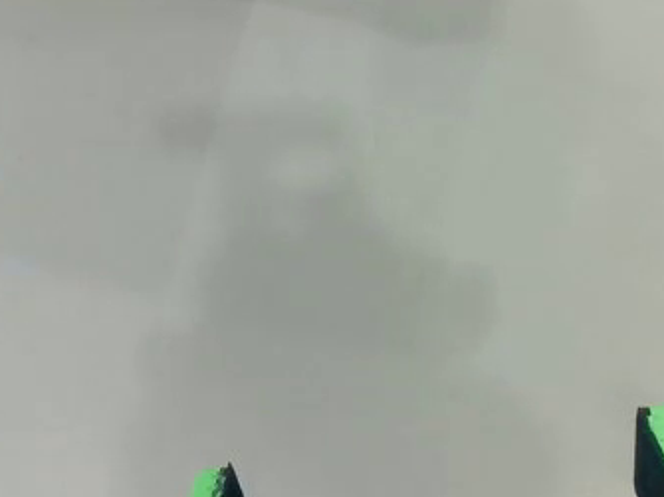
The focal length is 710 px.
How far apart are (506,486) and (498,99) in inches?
7.56

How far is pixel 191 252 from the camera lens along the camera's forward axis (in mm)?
323

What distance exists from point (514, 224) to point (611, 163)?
58mm

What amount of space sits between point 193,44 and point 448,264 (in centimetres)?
15.4

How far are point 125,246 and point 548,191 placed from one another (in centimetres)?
19.8

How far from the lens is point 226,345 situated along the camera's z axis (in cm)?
32.9

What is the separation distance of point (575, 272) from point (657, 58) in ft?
0.37

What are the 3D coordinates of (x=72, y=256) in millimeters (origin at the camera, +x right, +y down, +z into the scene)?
(-122, 3, 321)

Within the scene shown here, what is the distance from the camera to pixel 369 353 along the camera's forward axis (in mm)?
333

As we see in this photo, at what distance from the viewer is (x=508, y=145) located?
32.3 centimetres

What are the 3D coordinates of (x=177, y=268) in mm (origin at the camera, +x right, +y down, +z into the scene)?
(-71, 9, 324)

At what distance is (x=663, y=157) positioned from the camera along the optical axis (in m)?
0.33

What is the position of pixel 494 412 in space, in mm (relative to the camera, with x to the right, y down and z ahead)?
(80, 80, 339)

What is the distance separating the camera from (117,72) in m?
0.31

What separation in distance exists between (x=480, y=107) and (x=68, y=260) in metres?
0.20

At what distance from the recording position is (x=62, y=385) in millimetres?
328

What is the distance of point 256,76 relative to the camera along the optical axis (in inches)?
12.37

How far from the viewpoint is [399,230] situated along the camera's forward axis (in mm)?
326
